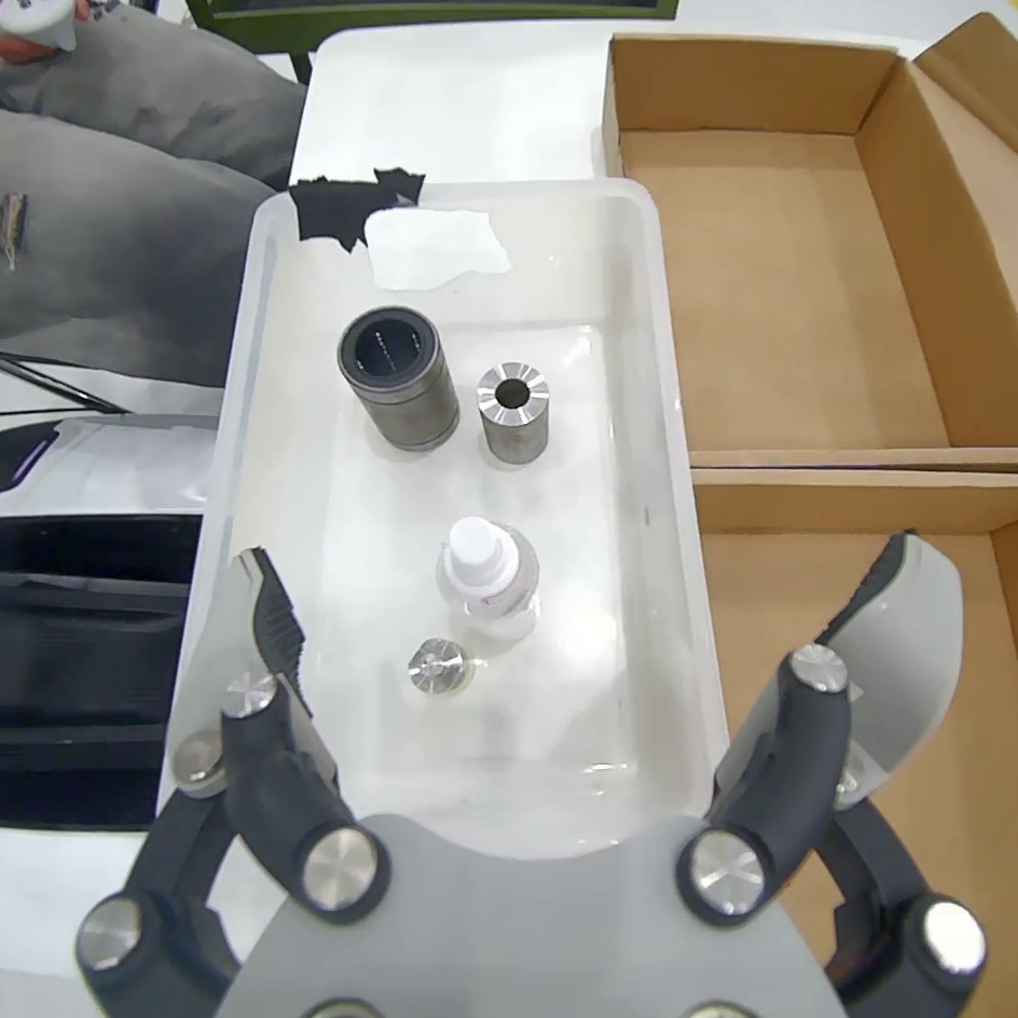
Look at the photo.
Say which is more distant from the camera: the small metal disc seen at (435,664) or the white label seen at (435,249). The more distant is the white label.
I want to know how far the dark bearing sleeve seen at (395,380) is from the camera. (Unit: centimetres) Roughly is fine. Somewhere near 25 centimetres.
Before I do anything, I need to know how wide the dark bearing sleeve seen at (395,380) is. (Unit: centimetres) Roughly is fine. About 5 centimetres, judging by the image.
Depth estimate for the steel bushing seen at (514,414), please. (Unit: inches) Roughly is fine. I'd estimate 10 inches.
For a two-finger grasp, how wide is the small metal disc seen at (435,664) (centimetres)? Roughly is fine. Close to 3 centimetres.
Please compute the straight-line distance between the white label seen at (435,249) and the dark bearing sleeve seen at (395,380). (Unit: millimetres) Close to 88 millimetres.
